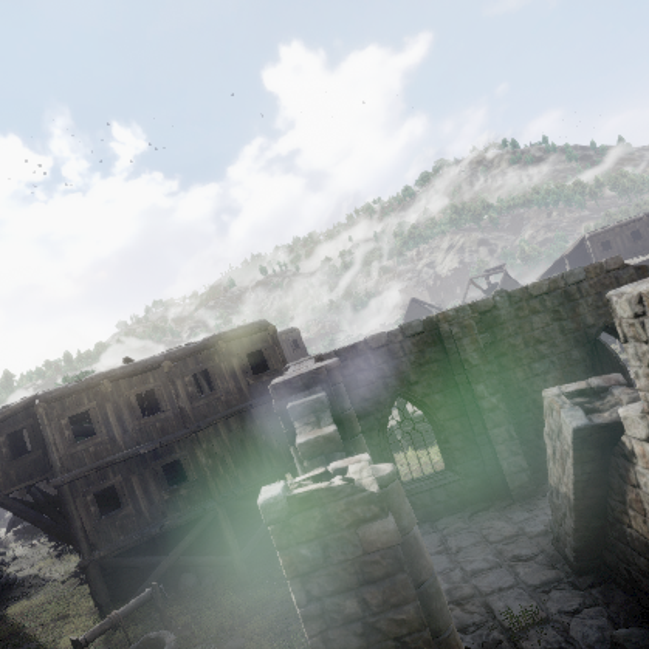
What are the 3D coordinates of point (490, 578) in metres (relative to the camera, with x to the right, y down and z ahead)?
(3.83, 5.96, 11.50)

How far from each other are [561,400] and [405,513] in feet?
16.1

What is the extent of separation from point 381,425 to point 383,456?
98 cm

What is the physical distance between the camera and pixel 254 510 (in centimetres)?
2059

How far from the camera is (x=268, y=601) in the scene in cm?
1593

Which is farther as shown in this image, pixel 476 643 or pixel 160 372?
pixel 160 372

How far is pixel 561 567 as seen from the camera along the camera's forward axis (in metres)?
11.1

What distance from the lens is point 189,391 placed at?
18.3 meters

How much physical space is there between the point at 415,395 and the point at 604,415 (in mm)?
7360

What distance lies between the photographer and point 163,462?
17.3 meters

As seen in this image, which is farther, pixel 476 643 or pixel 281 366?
pixel 281 366

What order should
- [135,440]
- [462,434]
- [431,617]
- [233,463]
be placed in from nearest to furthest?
[431,617] < [462,434] < [135,440] < [233,463]

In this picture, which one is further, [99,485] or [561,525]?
[99,485]

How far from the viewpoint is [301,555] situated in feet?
17.5

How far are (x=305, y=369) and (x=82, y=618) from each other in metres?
13.0

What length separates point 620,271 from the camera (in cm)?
1605

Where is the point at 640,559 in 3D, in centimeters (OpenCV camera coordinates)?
(547, 414, 879)

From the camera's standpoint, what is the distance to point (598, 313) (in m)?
16.0

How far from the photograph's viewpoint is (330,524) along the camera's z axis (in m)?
5.35

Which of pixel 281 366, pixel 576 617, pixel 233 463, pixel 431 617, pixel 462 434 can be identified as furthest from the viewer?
pixel 281 366

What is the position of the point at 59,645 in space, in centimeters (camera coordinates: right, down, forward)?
(-817, 993, 1425)

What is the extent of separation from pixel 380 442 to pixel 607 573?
687 centimetres

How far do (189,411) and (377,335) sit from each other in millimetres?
7733
